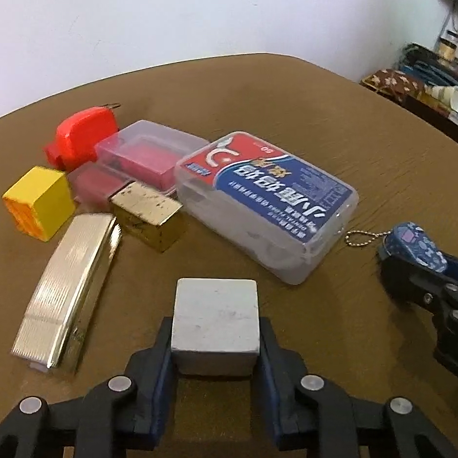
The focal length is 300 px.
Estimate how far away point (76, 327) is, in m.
0.111
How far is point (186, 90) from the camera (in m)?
0.304
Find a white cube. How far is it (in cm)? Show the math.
Location: (216, 319)
Edges: (172, 327), (259, 329)
Apparent size = √((259 - 172)² + (329 - 327)²) = 87 px
Actual size ≈ 2.8 cm
Distance from the camera = focal length · actual size / apparent size = 300 · 2.8 / 87 = 9.7 cm
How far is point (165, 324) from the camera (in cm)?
10.2
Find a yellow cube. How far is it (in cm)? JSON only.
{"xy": [40, 201], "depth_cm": 14.0}
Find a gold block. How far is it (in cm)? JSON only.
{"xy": [148, 213], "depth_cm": 14.5}
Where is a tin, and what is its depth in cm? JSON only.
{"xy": [414, 242], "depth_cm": 13.3}
